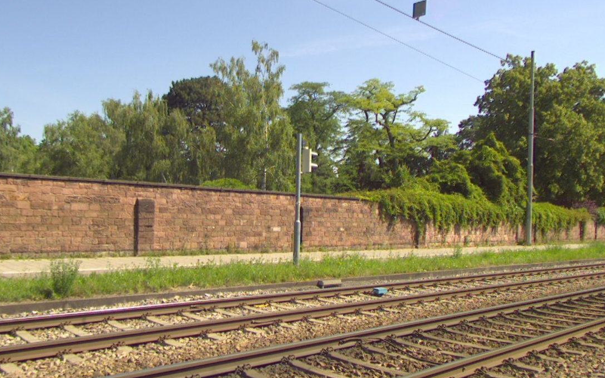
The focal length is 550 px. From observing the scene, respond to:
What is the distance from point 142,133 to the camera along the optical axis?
49.3 m

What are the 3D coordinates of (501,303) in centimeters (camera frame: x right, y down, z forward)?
(368, 209, 1075)

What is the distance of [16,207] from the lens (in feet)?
42.3

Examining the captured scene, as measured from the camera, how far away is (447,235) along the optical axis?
1111 inches

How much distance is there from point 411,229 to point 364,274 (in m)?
12.8

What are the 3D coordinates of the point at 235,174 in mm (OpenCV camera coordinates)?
(-5053, -1093, 40830)

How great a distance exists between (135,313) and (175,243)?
859 cm

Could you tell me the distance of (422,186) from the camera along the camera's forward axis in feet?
93.1

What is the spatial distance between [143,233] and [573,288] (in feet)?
36.5

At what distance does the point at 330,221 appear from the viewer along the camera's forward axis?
71.1 feet

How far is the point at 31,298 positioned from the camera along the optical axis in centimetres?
776

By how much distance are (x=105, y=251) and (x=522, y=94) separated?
45.1 metres

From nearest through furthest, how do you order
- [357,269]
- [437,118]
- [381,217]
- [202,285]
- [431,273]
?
[202,285] < [357,269] < [431,273] < [381,217] < [437,118]

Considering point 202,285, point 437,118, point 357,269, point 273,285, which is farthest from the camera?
point 437,118

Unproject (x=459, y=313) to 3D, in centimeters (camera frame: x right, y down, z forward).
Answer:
(237, 184, 866)

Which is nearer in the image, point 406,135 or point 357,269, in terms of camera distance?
point 357,269

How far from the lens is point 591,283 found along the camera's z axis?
15.5 m

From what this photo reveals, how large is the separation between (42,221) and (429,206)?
17.9m

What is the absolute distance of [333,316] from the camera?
8.66 m

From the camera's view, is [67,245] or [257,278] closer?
[257,278]

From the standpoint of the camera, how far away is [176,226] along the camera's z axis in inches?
645

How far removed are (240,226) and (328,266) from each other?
5.76 meters

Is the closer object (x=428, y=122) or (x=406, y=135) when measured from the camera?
(x=428, y=122)
